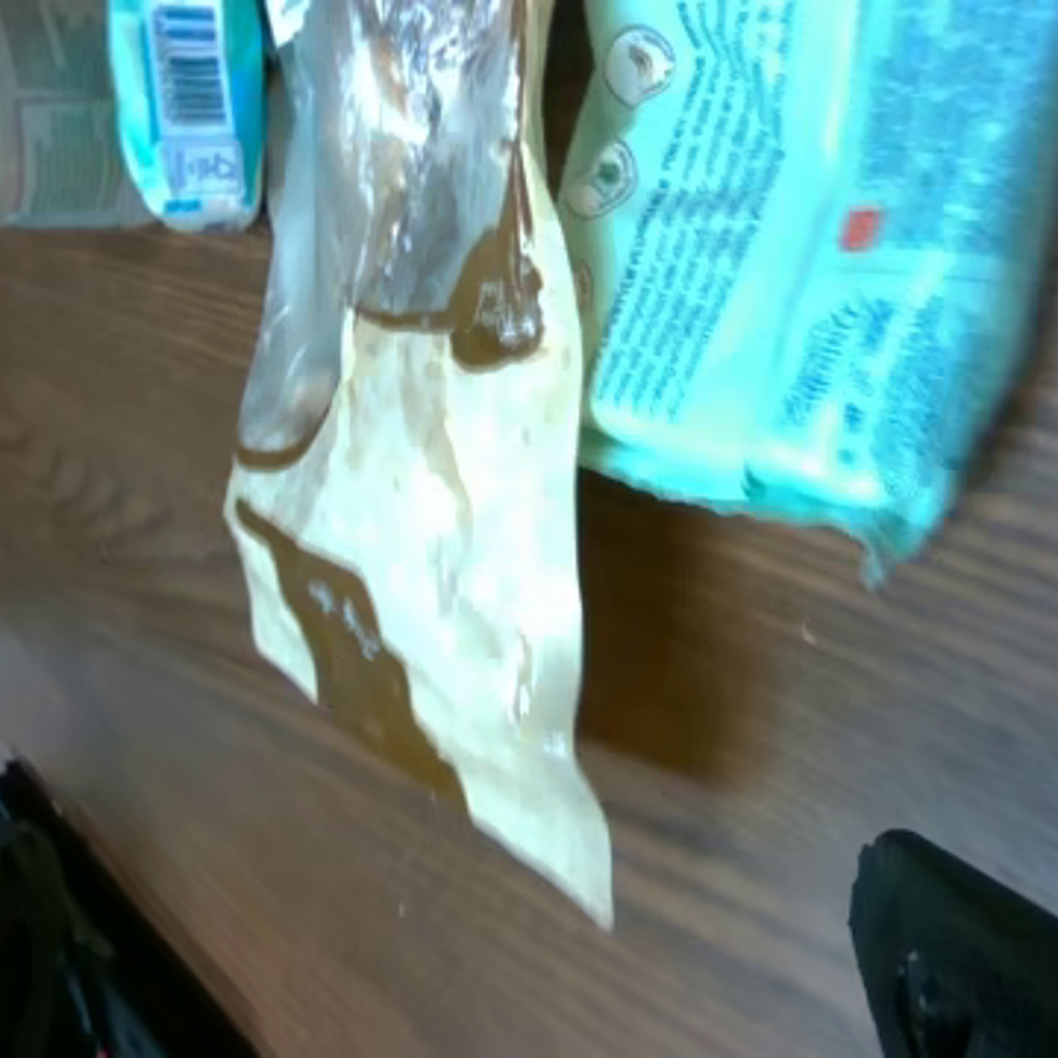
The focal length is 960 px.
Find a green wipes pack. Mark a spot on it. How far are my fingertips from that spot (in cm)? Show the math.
Where the fingertips would meet: pixel (462, 875), depth: about 9.5 cm
Green wipes pack: pixel (809, 195), depth: about 12.5 cm
Ahead = object depth - fingertip depth = 12.5 - 9.5 = 3.0 cm
Right of the fingertips: about 4.6 cm
Down from the fingertips: about -7.8 cm
Distance = sqrt(ahead^2 + right^2 + down^2) = sqrt(3.0^2 + 4.6^2 + (-7.8)^2) = 9.5 cm
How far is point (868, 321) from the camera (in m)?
0.12
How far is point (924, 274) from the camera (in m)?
0.12
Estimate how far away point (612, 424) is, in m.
0.14
